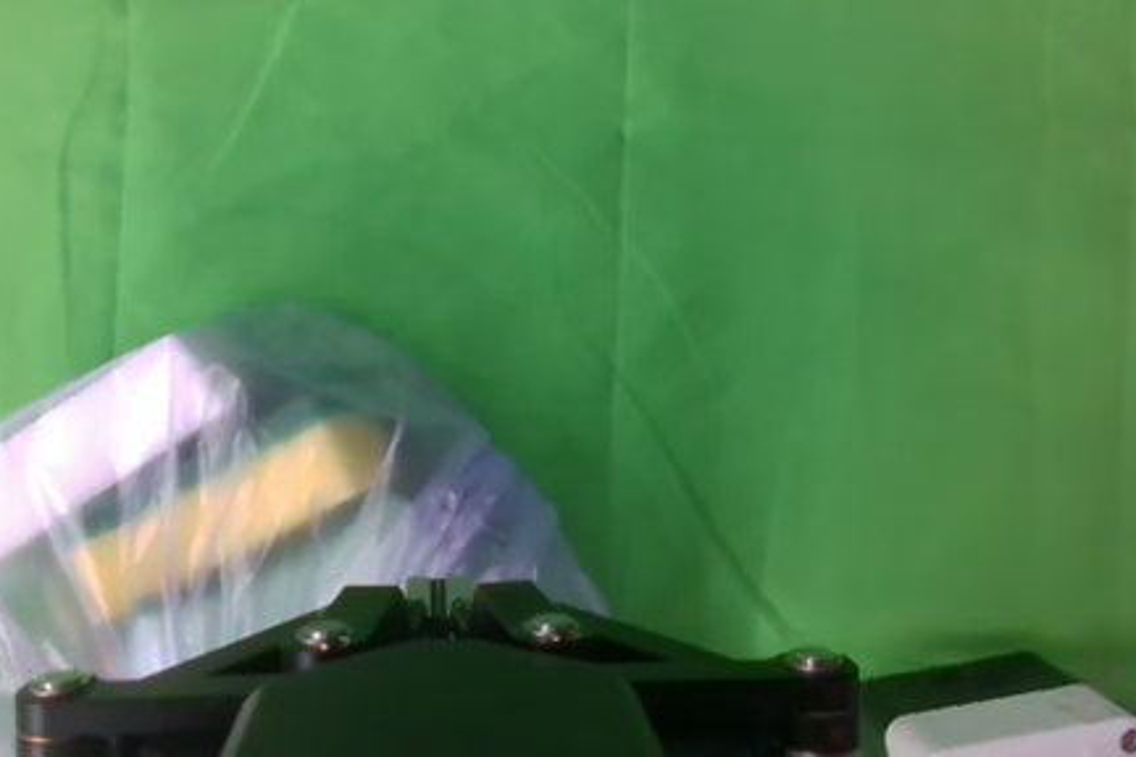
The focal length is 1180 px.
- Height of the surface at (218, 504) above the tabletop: 8.4 centimetres
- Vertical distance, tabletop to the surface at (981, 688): 2.1 centimetres
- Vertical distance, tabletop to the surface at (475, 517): 7.9 centimetres
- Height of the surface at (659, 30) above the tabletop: 0.0 centimetres
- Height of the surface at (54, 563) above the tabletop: 7.9 centimetres
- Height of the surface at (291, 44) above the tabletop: 0.0 centimetres
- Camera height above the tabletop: 42.5 centimetres
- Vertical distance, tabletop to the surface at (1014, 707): 4.1 centimetres
